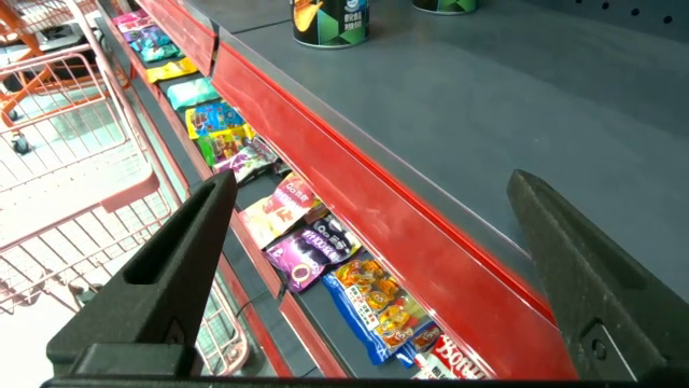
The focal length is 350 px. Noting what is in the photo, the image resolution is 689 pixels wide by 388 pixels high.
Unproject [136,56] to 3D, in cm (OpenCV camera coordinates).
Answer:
(-74.3, -49.8, 126.0)

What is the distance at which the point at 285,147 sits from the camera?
0.244m

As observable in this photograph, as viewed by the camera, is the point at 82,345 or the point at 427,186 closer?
the point at 82,345

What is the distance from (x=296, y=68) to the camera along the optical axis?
0.248 metres

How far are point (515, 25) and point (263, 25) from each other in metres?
0.226

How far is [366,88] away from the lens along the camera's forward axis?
228mm

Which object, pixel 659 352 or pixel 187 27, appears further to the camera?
pixel 187 27

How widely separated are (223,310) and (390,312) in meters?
0.743

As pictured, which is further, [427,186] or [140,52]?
[140,52]

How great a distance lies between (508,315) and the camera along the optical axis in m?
0.137

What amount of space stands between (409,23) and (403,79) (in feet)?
0.377

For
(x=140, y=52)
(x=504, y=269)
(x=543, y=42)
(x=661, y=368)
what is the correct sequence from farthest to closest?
(x=140, y=52)
(x=543, y=42)
(x=504, y=269)
(x=661, y=368)

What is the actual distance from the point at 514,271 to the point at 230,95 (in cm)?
25.5

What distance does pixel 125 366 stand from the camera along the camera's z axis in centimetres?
6.2

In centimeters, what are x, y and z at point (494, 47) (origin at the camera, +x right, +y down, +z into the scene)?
(11.3, -11.1, 26.5)

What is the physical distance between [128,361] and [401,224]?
0.130 metres

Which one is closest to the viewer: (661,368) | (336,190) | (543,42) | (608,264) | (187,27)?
(661,368)

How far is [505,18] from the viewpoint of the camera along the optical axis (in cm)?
33.0

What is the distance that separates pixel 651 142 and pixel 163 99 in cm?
119.2

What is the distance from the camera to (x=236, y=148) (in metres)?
0.871

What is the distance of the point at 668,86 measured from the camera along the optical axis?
22.6 centimetres

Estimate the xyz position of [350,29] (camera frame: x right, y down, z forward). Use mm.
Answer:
(5, -124, 264)

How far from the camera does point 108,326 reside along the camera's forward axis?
0.069 m
